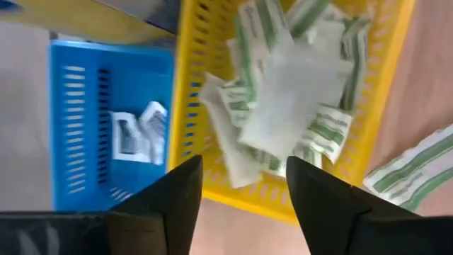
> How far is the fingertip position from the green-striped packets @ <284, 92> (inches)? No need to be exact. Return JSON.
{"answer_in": 2}
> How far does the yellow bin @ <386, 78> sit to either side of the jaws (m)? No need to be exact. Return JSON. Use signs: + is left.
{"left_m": -0.06}
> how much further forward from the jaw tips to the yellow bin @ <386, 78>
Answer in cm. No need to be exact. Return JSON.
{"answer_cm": 1}
